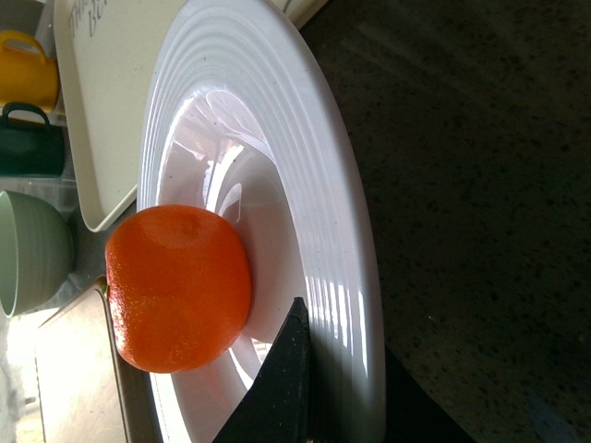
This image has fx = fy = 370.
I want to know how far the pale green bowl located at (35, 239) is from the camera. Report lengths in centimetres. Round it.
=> Around 39 cm
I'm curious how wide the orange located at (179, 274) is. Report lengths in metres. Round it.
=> Around 0.06 m
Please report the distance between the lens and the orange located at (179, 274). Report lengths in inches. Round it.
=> Around 6 in
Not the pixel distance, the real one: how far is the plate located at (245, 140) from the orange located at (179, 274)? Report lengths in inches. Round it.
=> Around 2 in
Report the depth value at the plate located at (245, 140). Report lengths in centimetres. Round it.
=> Around 15 cm
